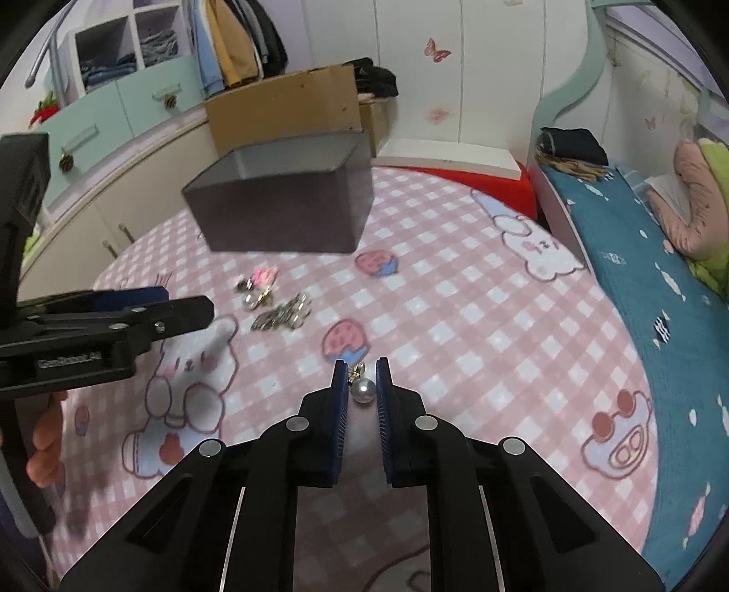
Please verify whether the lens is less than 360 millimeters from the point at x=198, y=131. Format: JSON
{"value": false}
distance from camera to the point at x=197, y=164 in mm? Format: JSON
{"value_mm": 780}
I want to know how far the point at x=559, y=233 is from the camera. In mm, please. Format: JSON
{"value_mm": 806}
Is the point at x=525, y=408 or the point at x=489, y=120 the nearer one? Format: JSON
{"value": "point at x=525, y=408"}
